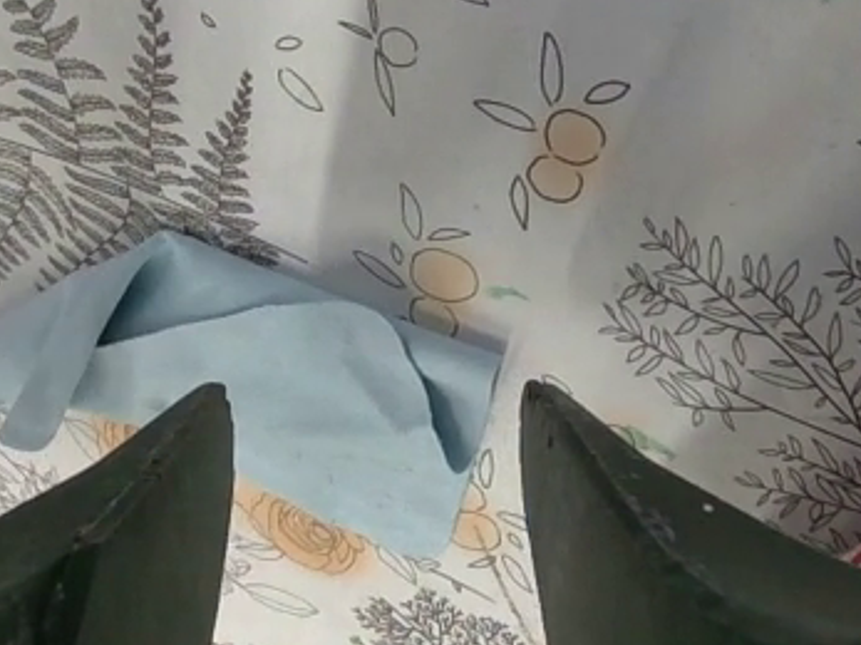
| the light blue cloth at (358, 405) camera range | 0.19 metres |
